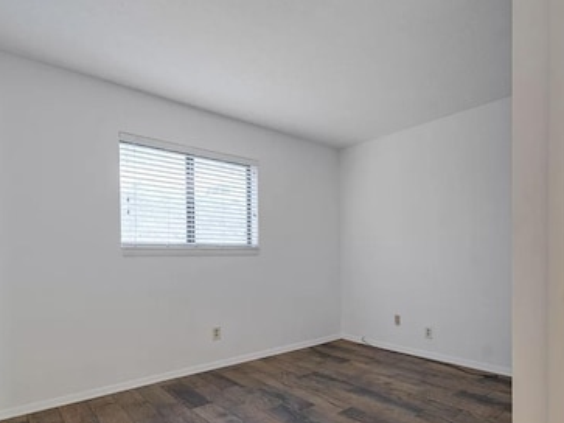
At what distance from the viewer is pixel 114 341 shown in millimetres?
3137

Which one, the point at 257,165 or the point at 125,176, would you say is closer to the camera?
the point at 125,176

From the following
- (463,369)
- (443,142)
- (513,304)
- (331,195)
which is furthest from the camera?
(331,195)

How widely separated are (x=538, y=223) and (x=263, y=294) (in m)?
3.03

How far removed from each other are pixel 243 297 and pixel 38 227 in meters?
1.68

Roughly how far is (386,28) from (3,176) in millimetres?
2652

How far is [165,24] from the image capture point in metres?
2.45

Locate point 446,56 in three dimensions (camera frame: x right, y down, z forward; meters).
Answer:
(1.16, -1.05, 2.43)

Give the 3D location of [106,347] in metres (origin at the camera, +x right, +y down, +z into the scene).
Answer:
(-1.30, 1.09, 3.10)

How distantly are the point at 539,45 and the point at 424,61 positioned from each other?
1270 mm

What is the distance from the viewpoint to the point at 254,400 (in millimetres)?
2649

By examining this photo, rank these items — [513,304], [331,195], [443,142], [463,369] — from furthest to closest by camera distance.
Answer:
[331,195] > [443,142] > [463,369] > [513,304]

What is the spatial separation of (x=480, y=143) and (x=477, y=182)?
36cm

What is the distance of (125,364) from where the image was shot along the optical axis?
3.15 metres

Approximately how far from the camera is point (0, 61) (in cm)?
302

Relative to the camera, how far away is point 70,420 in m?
2.60

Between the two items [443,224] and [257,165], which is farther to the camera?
[257,165]

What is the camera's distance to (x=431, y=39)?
7.41ft

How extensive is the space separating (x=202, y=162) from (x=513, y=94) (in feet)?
9.50

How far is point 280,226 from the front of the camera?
4.12 metres

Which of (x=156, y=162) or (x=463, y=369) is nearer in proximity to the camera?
(x=463, y=369)

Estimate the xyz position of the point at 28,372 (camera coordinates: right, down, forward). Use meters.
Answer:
(-1.66, 1.13, 2.82)

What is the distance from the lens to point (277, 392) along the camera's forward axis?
9.07ft
